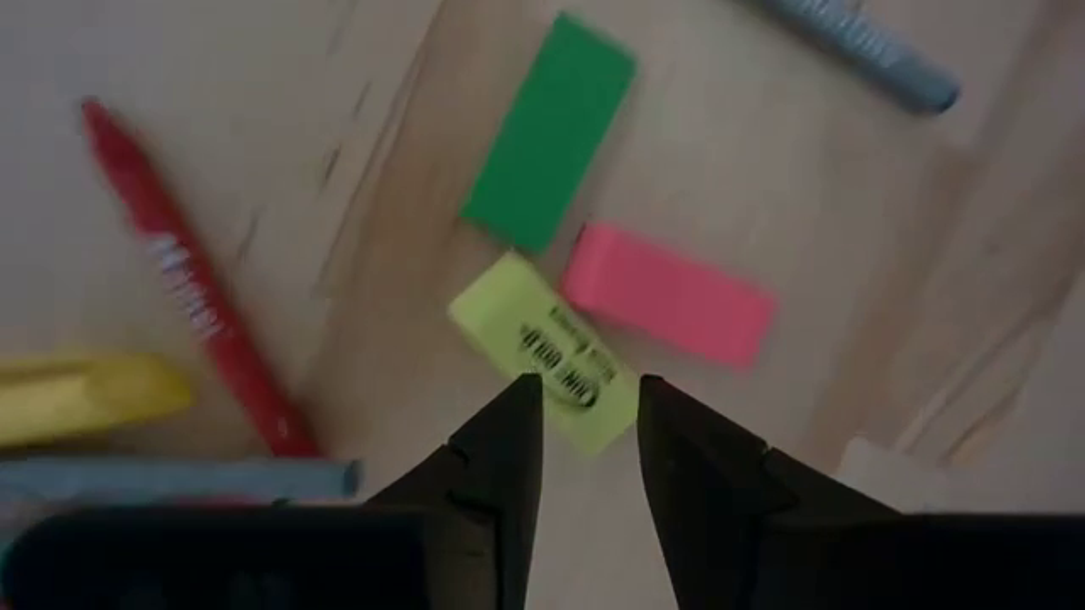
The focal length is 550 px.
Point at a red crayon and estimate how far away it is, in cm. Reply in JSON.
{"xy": [189, 309], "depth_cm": 11.1}
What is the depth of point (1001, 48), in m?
0.139
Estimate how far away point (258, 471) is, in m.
0.110
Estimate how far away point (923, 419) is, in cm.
15.5
